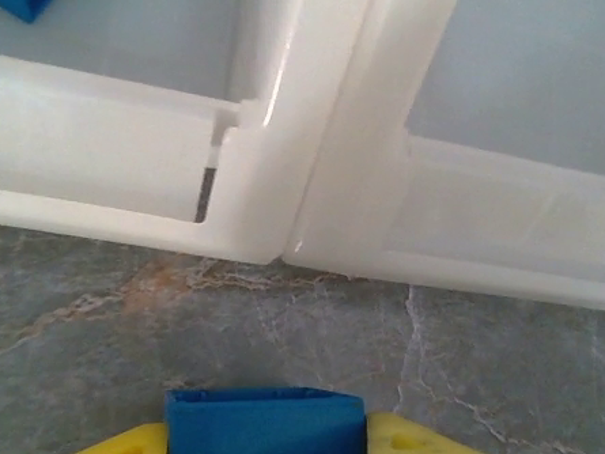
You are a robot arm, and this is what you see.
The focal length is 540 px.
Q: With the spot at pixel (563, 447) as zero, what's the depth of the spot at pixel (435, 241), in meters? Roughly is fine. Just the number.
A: -0.04
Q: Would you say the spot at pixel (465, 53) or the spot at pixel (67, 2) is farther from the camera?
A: spot at pixel (465, 53)
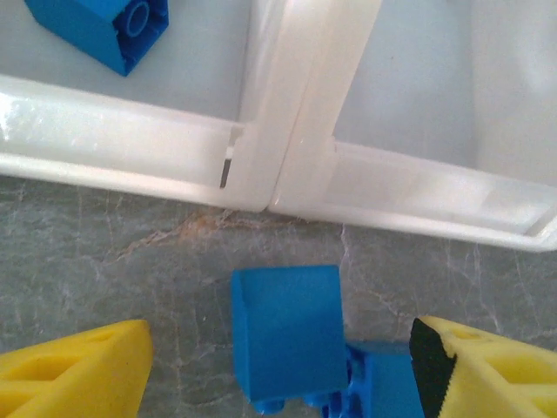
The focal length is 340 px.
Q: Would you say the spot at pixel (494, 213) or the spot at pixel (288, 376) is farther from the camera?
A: spot at pixel (494, 213)
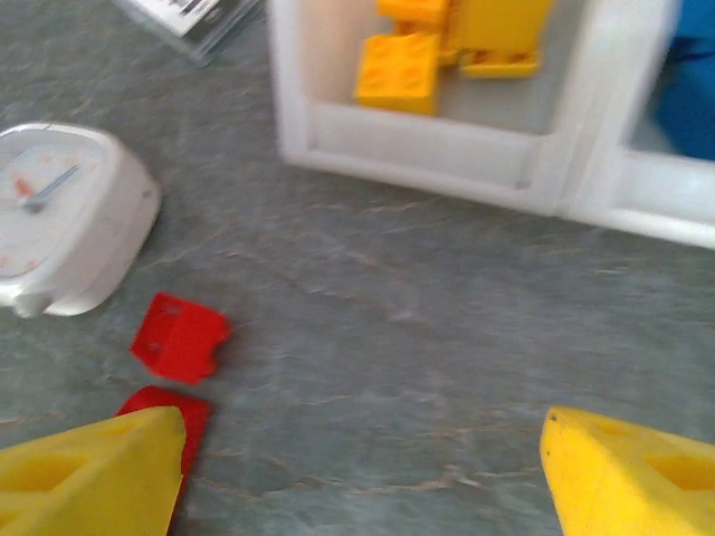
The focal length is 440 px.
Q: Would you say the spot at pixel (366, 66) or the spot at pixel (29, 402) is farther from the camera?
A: spot at pixel (29, 402)
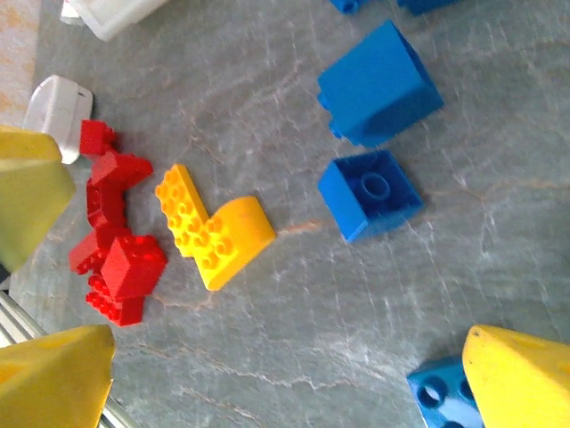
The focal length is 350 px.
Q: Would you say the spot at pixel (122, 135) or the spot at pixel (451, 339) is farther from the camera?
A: spot at pixel (122, 135)
